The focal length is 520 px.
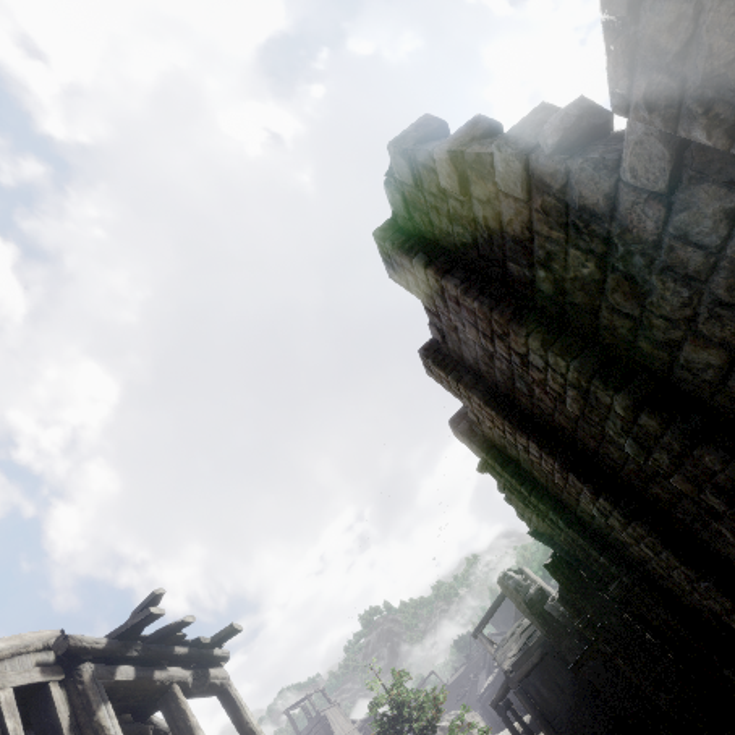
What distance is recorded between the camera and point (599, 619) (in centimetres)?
1849

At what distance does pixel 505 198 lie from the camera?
5.72m

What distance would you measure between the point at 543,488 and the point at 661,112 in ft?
43.3

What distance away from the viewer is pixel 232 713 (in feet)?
39.0

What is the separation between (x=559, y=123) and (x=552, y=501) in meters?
12.2

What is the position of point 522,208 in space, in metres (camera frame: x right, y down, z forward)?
(1.72, -1.78, 5.62)

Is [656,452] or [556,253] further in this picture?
[656,452]

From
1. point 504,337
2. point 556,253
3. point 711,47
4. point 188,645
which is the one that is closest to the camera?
point 711,47

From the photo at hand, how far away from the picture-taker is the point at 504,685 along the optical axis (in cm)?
3108

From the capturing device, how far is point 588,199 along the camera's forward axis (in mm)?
4730

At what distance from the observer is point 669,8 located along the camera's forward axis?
103 inches

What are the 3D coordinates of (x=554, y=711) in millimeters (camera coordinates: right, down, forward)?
(9232, 16791, 25964)

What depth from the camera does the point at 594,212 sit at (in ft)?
15.7

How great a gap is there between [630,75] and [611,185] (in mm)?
1428

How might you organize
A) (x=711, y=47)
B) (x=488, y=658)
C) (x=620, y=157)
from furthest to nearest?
(x=488, y=658)
(x=620, y=157)
(x=711, y=47)

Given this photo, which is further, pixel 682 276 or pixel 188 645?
pixel 188 645

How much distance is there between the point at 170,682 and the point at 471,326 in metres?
8.94

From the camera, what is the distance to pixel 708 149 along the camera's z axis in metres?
3.47

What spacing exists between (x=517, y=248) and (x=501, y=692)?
32.6m

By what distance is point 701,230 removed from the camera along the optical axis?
4006 mm

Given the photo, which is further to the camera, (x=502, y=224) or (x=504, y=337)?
(x=504, y=337)

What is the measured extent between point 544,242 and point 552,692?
28.0 m

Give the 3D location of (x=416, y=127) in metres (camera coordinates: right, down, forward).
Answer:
(0.68, -3.26, 6.84)
